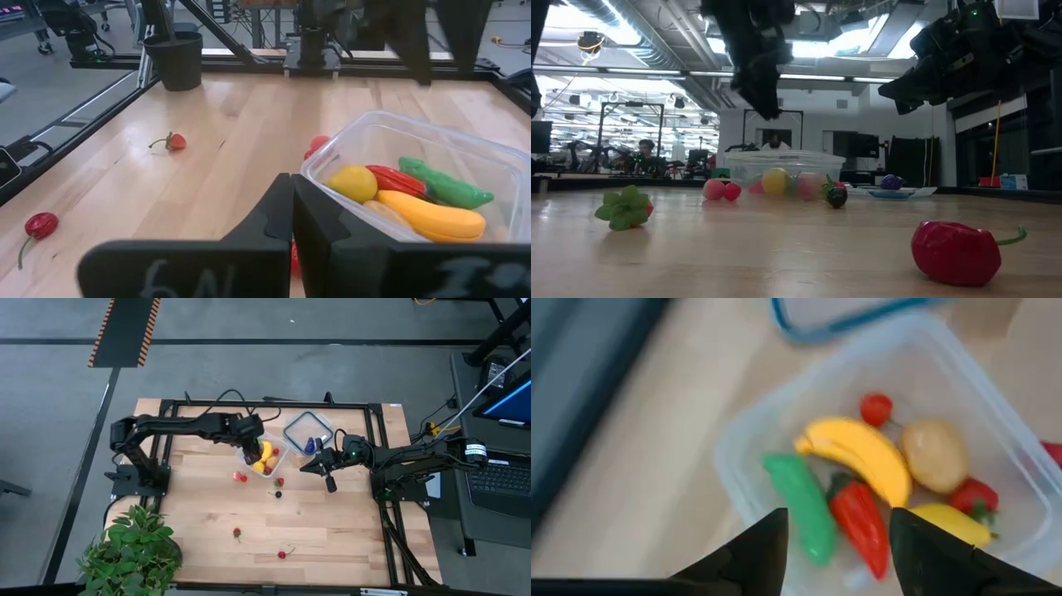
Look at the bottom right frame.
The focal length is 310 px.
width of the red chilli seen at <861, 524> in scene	2.8 centimeters
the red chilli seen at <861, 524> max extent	6.6 centimeters
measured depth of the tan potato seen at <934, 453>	20.6 centimeters
